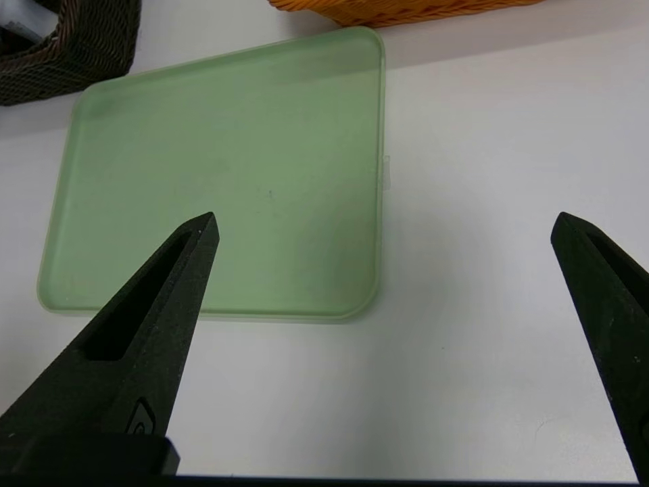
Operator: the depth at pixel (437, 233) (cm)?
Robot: 34.1 cm
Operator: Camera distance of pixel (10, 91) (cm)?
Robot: 54.8 cm
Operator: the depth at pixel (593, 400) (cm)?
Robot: 27.4 cm
